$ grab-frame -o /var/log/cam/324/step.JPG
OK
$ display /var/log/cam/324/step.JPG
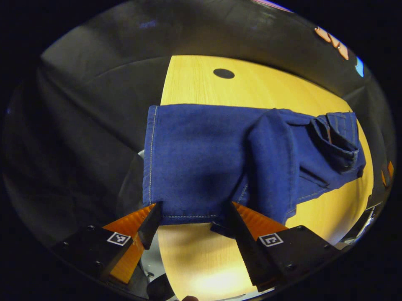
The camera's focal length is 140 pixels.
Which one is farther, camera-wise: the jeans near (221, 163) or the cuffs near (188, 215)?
The jeans.

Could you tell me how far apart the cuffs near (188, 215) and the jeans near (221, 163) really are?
Roughly 0.085 metres.

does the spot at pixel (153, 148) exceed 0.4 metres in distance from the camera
No.

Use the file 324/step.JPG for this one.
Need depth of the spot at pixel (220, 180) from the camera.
Roughly 0.162 metres.

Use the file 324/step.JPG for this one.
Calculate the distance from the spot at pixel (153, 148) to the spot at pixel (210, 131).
Roughly 0.082 metres.

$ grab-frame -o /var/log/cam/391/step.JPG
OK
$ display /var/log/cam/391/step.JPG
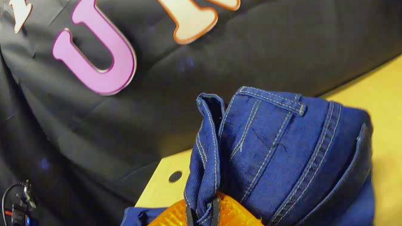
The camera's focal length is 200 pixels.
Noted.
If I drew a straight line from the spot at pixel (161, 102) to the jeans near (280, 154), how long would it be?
Roughly 0.535 metres.

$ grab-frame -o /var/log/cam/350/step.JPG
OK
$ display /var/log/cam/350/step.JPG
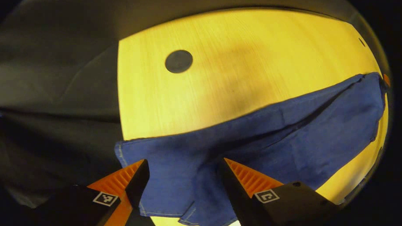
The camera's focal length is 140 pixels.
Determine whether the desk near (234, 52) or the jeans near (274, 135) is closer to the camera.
The jeans.

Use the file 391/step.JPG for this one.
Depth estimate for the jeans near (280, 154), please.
Roughly 0.120 metres.

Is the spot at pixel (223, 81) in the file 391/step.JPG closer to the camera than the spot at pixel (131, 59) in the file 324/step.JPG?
No.

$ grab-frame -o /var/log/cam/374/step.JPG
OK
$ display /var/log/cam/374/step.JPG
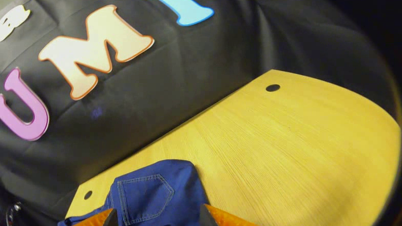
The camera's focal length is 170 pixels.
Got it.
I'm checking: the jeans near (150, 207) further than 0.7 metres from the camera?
No.

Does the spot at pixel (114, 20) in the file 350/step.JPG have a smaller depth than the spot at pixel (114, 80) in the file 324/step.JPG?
Yes.

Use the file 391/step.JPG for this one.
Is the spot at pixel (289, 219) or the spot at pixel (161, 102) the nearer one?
The spot at pixel (289, 219).

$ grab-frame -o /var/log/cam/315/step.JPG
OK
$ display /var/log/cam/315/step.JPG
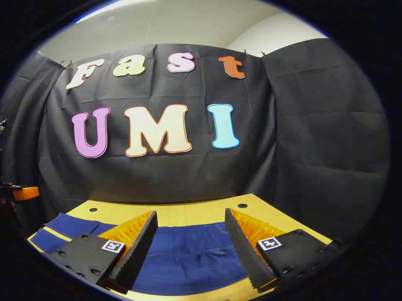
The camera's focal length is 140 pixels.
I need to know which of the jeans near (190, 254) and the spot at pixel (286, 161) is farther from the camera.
The spot at pixel (286, 161).

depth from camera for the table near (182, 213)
Roughly 0.659 metres.

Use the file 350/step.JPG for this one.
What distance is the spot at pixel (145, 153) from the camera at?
Roughly 0.221 metres.

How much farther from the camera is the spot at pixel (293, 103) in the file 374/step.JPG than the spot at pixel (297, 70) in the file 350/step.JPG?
0.260 metres.

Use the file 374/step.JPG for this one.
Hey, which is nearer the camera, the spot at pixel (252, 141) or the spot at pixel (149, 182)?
The spot at pixel (149, 182).

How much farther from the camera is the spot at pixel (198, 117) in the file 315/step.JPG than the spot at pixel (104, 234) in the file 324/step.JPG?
0.846 metres.

